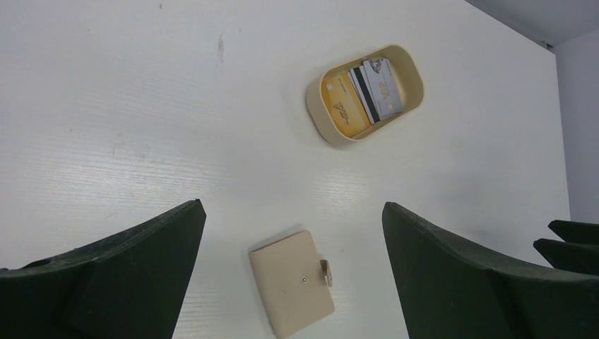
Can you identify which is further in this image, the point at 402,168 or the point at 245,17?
the point at 402,168

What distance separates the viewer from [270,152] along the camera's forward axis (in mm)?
378

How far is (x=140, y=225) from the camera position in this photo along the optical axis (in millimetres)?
108

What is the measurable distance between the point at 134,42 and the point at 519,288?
378 millimetres

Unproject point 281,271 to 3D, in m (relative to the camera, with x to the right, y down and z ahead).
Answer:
(-0.025, 0.112, 0.349)

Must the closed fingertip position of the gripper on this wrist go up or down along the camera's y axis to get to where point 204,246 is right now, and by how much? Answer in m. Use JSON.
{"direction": "down", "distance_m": 0.062}

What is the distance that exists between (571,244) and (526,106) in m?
0.497

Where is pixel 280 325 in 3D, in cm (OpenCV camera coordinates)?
(-2.6, 17.0, 34.1)

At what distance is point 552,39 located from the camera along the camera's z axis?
788mm

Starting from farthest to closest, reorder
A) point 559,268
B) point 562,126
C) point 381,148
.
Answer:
point 562,126, point 381,148, point 559,268

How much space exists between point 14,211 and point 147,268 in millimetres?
256

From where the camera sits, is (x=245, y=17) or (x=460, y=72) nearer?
(x=245, y=17)

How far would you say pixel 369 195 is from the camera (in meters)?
0.444

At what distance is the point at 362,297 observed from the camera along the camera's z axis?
0.415 meters

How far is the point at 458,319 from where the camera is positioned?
0.076 meters

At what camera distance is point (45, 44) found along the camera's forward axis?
0.284 meters

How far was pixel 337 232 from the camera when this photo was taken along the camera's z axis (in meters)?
0.409

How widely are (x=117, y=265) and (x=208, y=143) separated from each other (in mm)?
274

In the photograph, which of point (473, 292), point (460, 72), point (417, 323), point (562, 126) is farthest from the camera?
point (562, 126)

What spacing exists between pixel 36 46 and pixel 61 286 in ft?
1.067

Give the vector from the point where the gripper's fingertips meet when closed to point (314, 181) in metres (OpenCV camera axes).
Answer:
(0.019, -0.006, 0.253)

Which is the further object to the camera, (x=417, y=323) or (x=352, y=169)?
(x=352, y=169)

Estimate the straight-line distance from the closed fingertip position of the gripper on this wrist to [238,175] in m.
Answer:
0.219

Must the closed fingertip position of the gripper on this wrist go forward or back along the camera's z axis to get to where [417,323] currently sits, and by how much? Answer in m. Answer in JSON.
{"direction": "back", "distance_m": 0.047}

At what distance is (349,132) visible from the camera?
0.429 meters

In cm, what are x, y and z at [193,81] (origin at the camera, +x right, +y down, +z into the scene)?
(-12.5, -10.3, 34.4)

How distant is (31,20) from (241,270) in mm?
317
